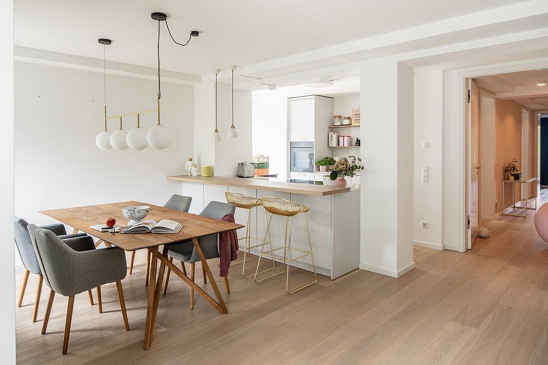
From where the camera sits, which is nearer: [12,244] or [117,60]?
[12,244]

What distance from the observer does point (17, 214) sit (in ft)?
13.8

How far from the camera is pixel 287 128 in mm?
7281

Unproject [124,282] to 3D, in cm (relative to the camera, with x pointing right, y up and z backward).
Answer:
(-152, -102, -378)

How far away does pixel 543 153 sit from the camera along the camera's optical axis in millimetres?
12070

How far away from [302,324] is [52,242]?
6.05ft

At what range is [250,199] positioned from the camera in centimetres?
395

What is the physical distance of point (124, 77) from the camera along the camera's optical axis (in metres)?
5.00

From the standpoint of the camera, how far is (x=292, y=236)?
4.17m

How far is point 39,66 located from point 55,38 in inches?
33.6

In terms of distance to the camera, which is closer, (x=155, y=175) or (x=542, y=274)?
(x=542, y=274)

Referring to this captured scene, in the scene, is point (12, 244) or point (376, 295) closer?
point (12, 244)

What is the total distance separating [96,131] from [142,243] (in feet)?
9.38

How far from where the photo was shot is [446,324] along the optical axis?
2.83 m

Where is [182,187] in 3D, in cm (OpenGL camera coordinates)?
(-144, -8, -578)

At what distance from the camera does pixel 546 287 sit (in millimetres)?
3588

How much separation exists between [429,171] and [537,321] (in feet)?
7.67

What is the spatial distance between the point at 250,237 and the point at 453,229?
2.68 meters

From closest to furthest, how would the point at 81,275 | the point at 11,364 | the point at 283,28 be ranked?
the point at 11,364
the point at 81,275
the point at 283,28

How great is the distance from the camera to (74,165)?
15.2ft

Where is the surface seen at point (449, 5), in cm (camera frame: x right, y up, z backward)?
(130, 131, -273)

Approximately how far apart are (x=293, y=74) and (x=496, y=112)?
14.3 ft

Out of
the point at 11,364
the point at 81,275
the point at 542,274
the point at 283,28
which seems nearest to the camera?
the point at 11,364
